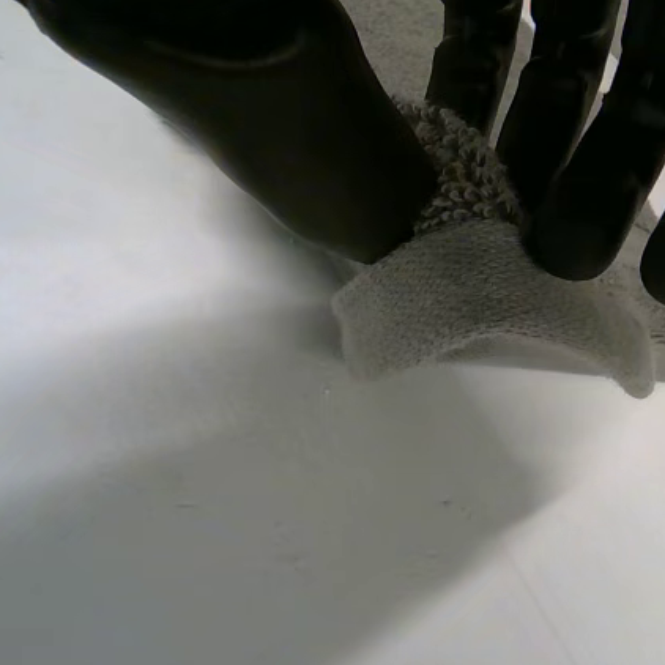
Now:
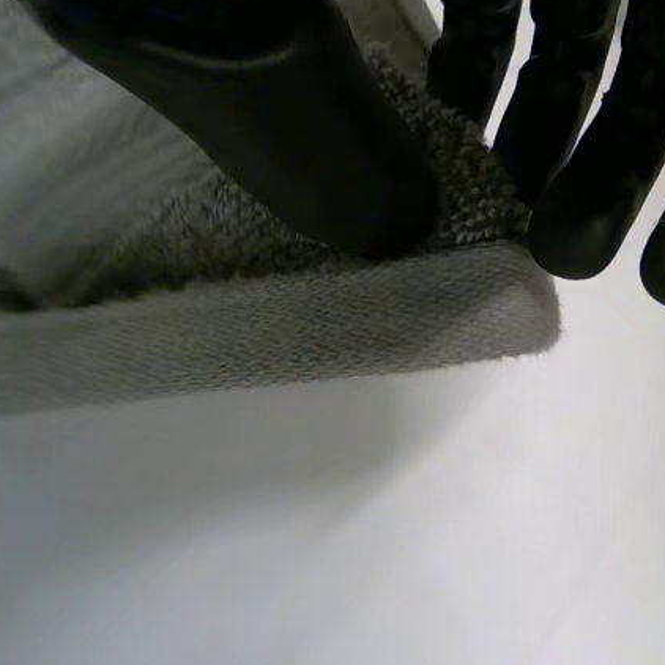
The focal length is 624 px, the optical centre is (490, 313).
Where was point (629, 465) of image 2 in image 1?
out of view
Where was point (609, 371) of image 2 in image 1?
out of view
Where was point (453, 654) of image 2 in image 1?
out of view
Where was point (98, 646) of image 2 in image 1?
out of view
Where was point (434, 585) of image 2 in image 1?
out of view
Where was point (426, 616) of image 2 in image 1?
out of view
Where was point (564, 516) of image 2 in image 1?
out of view
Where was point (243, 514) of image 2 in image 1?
out of view
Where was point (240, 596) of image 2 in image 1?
out of view
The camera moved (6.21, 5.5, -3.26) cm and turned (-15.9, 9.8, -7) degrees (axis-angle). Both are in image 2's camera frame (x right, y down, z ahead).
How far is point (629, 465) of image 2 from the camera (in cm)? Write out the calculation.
In image 1: out of view, so can't triangulate
Depth: about 35.1 cm
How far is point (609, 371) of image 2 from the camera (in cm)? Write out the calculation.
In image 1: out of view, so can't triangulate
Depth: about 36.7 cm
